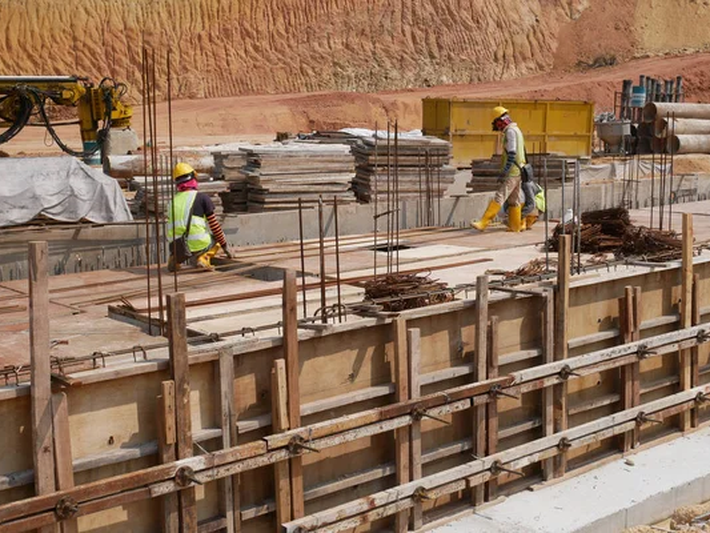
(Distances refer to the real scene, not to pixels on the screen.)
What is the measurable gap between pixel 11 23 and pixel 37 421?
139 feet

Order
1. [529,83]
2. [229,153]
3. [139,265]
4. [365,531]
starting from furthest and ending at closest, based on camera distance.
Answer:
1. [529,83]
2. [229,153]
3. [139,265]
4. [365,531]

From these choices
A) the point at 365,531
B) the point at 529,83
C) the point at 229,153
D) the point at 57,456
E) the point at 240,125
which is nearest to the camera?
the point at 57,456

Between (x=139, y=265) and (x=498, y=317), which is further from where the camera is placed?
(x=139, y=265)

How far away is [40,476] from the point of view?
653cm

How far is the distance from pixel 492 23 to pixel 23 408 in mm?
50808

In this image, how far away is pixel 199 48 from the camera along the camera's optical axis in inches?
1844

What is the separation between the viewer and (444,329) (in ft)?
30.2

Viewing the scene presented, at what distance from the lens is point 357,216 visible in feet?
53.3

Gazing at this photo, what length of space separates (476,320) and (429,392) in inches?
30.1

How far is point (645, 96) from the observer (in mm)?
34338

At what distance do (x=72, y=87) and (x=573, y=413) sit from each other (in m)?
14.1

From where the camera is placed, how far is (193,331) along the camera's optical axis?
8760mm

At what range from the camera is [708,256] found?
12.1 m

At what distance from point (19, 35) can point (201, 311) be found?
38.6 metres

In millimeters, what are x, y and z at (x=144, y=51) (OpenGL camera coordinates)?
(-1737, 1776, -8520)

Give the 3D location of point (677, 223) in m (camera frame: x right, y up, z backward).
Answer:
(5.27, 0.71, -16.82)

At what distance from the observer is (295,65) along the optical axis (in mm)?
48021

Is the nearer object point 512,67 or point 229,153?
point 229,153

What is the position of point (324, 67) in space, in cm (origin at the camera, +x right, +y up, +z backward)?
(-144, 938, -4854)

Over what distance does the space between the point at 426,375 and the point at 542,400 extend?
1637mm

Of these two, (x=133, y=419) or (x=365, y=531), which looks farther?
(x=365, y=531)

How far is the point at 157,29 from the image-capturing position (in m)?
46.2
